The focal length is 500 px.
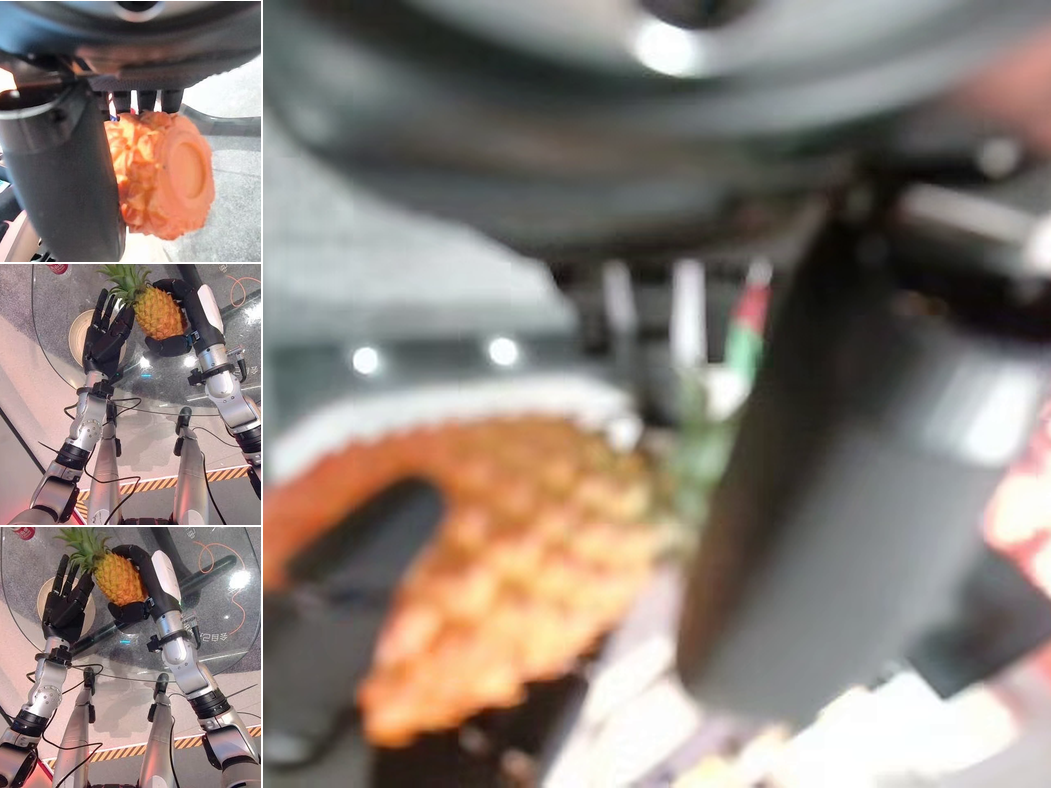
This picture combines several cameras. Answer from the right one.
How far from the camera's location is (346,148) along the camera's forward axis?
0.220ft

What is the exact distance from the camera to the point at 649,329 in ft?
0.485

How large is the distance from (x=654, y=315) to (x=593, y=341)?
0.078ft

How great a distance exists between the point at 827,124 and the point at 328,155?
0.063 meters

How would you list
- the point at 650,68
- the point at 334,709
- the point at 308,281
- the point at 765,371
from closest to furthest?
the point at 650,68
the point at 765,371
the point at 334,709
the point at 308,281

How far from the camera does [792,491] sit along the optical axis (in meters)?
0.081

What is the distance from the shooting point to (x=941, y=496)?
73 mm

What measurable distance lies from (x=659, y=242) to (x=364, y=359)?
576 mm

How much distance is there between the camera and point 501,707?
6.61 inches

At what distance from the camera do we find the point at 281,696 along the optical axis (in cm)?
10.8

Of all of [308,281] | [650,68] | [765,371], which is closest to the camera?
[650,68]

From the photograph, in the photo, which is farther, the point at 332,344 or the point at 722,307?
the point at 332,344

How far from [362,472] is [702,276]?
0.373 ft

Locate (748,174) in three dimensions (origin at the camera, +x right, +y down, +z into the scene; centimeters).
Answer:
(1.2, -3.0, 6.8)

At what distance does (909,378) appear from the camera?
6.8 cm

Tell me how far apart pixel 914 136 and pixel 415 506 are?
13.6 centimetres

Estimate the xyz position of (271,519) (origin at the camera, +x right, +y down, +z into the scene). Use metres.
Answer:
(-0.109, 0.036, 0.148)

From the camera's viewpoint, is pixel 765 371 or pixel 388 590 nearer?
pixel 765 371

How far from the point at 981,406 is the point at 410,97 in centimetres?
8.1

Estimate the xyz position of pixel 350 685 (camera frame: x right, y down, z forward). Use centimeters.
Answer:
(-7.3, 7.0, 12.2)

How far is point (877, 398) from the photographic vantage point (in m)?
0.070

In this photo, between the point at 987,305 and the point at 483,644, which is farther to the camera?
the point at 483,644

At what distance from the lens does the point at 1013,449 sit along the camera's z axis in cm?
7.0
